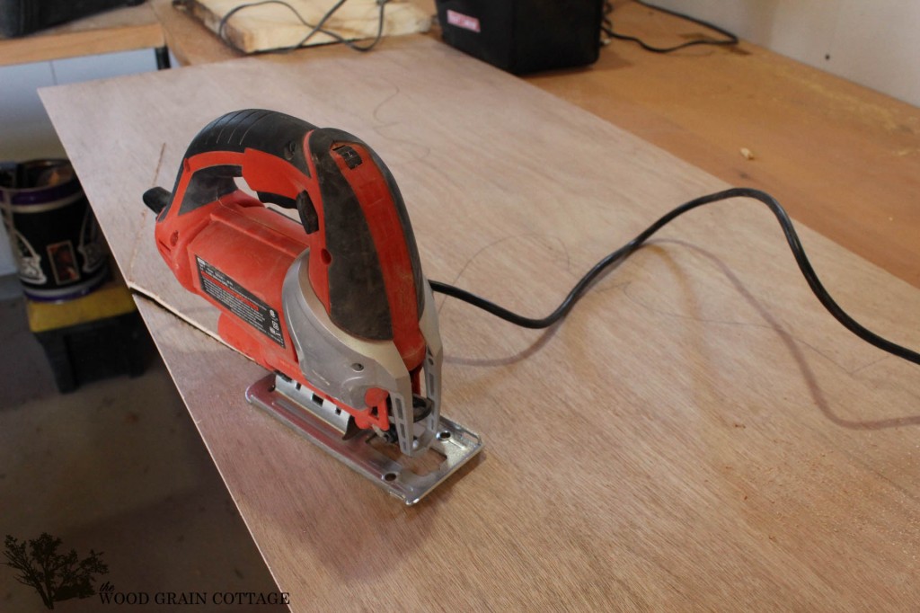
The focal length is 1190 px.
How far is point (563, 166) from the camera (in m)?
0.928
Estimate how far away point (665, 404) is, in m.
0.676
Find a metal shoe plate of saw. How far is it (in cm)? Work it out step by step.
Location: (361, 443)
Edge pixels: (245, 395), (452, 472)
Apparent size = √((452 − 245)² + (472 − 395)²) = 221 px
Physical size ≈ 11.9 cm
Depth = focal length × physical size / apparent size = 1190 × 11.9 / 221 = 64.1 cm
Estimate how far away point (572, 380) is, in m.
0.694
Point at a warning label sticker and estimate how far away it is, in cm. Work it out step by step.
Location: (239, 301)
Edge pixels: (195, 260), (283, 337)
Apparent size = √((283 − 195)² + (337 − 260)²) = 117 px
Physical size ≈ 6.3 cm
Depth = focal length × physical size / apparent size = 1190 × 6.3 / 117 = 64.1 cm
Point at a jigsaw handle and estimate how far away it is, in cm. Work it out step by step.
Location: (323, 206)
Edge pixels: (202, 131), (423, 300)
Apparent size = √((423 − 202)² + (300 − 131)²) = 278 px
Physical size ≈ 13.5 cm
Depth = focal length × physical size / apparent size = 1190 × 13.5 / 278 = 57.8 cm
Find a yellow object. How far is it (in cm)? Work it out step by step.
Location: (81, 308)
Edge pixels: (29, 320), (129, 297)
Apparent size = √((129 − 29)² + (320 − 297)²) = 103 px
Physical size ≈ 12.6 cm
Depth = focal length × physical size / apparent size = 1190 × 12.6 / 103 = 145.6 cm
